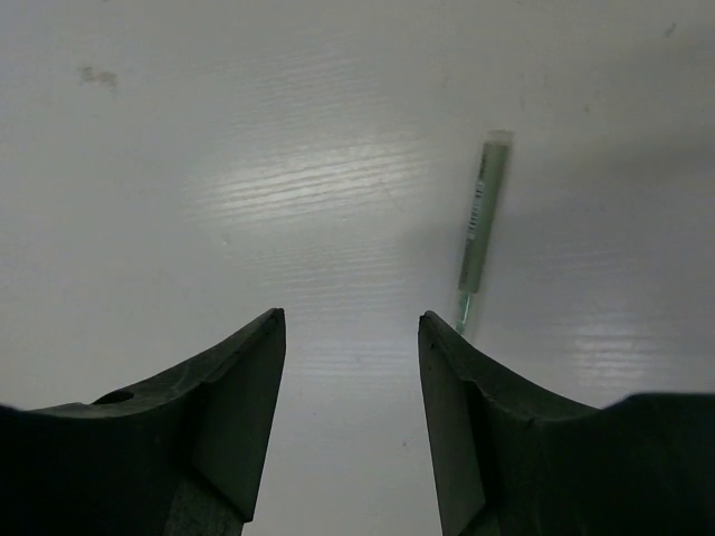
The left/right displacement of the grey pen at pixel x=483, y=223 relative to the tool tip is 6.3 centimetres right.
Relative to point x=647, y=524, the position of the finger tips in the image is higher.
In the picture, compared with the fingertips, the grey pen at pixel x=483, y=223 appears higher.
